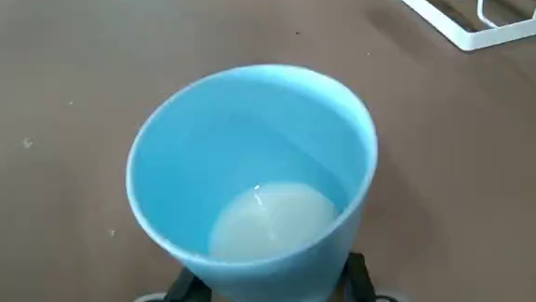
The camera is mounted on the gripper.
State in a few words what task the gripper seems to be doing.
grasping a cup
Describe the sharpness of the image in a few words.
slightly soft and blurry
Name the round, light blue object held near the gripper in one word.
cup
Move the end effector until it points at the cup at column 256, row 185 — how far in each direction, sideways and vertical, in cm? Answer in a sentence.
Slide 1.1 centimeters left and 3.2 centimeters up.
